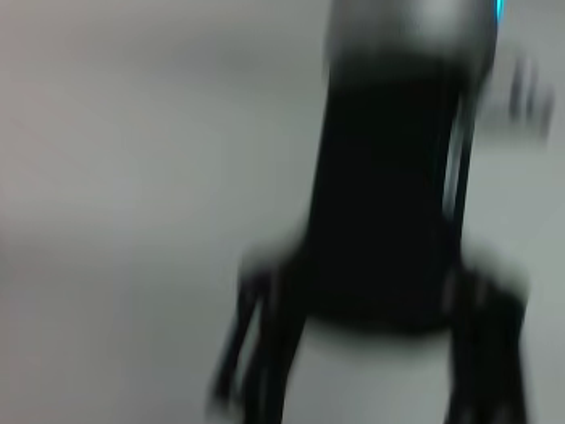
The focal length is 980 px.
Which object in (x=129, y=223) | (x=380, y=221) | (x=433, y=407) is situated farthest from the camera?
(x=129, y=223)

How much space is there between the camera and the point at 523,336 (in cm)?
44.3

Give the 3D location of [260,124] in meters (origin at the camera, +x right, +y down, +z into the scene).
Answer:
(-0.012, -0.048, 0.552)

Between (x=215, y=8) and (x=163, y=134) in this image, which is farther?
(x=215, y=8)

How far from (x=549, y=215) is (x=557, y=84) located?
11.4 cm

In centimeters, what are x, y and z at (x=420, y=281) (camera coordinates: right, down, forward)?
(3.8, 1.9, 26.7)

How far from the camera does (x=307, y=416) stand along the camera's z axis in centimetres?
41.1

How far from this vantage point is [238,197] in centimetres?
50.9

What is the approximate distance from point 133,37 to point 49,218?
0.16 metres

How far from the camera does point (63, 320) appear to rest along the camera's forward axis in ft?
1.47

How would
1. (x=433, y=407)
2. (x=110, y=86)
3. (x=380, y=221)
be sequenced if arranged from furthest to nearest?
(x=110, y=86) > (x=433, y=407) > (x=380, y=221)

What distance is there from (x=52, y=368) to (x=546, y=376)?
21.6 centimetres

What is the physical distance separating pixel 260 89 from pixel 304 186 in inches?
3.43

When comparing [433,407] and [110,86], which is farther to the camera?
[110,86]

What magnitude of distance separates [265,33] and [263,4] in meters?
0.03

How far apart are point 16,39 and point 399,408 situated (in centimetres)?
34.0

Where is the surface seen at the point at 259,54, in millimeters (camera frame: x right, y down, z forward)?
(-14, -95, 600)

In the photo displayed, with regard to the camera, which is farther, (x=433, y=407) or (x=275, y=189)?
(x=275, y=189)

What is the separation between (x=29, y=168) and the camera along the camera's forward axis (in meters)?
0.52

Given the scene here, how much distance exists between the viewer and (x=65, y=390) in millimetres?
420

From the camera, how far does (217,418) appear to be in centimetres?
41.0

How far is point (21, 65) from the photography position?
0.59 meters

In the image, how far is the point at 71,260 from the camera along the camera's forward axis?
0.47m
